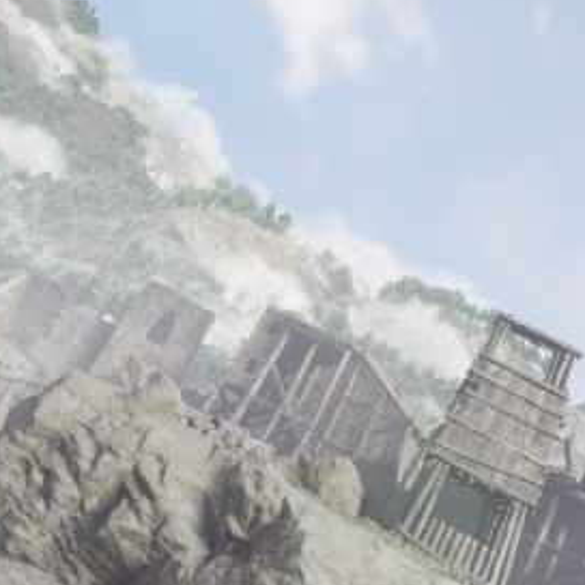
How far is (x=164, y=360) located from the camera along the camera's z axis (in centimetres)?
5722

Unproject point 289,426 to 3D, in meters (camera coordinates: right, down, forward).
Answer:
(0.22, 8.32, 45.44)

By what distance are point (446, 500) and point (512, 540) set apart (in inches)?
414

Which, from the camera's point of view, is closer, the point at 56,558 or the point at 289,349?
the point at 56,558

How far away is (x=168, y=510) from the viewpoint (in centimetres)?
1642

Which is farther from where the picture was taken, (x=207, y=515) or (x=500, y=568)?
(x=500, y=568)

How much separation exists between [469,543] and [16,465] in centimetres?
1333

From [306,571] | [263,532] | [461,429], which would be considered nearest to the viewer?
[306,571]

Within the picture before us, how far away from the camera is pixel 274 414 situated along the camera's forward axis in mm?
43809

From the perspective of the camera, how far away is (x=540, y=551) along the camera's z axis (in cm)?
2918

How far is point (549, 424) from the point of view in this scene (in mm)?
23122

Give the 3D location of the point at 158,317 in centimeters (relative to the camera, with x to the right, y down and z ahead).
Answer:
(-1025, 171, 5812)

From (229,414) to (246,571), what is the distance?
3271 centimetres

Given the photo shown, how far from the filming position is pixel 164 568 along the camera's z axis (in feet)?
51.8

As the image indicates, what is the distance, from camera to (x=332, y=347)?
4432 centimetres

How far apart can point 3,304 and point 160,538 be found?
22.7m

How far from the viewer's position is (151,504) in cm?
1644

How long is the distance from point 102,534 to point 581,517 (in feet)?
69.1

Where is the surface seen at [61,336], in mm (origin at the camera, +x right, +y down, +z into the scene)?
(-17746, 3154, 58788)

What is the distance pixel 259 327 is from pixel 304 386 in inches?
190

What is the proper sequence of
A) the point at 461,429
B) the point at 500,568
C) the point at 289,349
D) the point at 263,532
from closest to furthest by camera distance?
the point at 263,532 < the point at 500,568 < the point at 461,429 < the point at 289,349

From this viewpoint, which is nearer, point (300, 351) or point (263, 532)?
point (263, 532)

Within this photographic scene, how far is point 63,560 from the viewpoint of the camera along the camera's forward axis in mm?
16520
